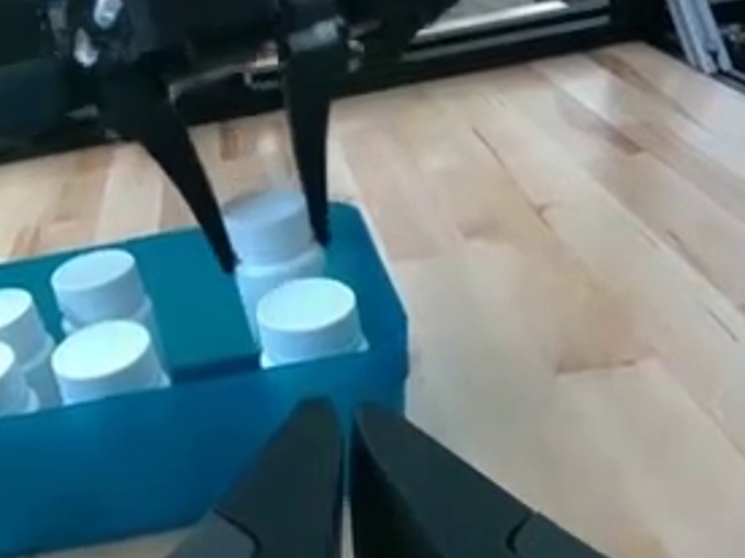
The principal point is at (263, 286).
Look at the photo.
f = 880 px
Report the vector from the camera to the bottle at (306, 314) as three numbers in centimeters, with axes x right, y up, z backward.
(1.5, -1.0, -30.7)

